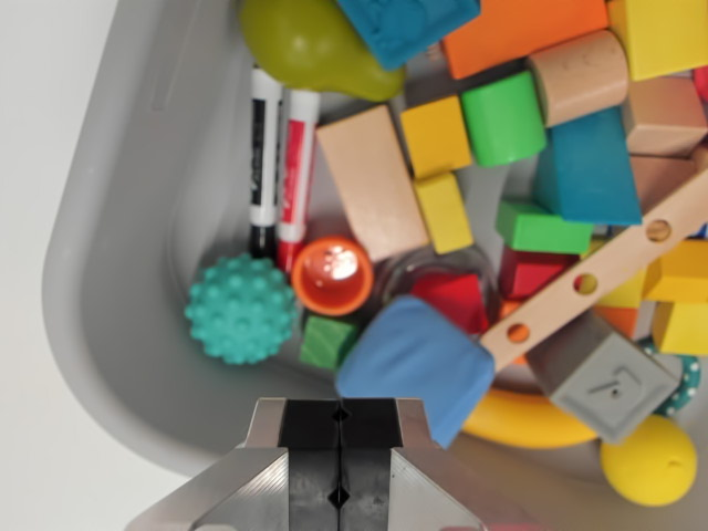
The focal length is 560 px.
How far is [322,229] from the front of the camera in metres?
0.37

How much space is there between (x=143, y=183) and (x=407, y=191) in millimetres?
152

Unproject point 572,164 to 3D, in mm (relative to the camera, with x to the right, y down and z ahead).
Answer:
(124, -61, 330)

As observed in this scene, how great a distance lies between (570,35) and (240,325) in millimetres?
250

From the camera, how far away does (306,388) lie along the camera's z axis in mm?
384

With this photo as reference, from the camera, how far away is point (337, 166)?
13.47 inches

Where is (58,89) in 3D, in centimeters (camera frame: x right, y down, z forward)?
(-18.7, -11.0, 34.8)

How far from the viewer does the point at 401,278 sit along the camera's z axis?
0.38m

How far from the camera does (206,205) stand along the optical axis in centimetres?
36.8

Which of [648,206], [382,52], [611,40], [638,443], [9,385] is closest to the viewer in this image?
[382,52]

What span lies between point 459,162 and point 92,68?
9.08 inches

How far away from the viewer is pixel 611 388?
0.33 m

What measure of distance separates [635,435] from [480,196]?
195 millimetres

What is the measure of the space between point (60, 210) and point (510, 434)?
303 millimetres

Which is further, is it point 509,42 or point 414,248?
point 414,248

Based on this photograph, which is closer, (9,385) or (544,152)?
(544,152)

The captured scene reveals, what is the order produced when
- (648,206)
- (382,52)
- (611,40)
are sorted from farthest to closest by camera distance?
(648,206), (611,40), (382,52)

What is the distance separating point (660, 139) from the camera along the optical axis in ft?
1.11

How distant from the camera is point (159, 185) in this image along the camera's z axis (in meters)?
0.31

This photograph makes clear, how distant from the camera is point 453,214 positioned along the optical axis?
328 mm

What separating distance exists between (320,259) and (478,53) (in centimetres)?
15.9

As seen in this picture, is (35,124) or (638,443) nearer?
(35,124)

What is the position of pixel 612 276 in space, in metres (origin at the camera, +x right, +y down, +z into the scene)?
(0.150, 0.005, 0.336)
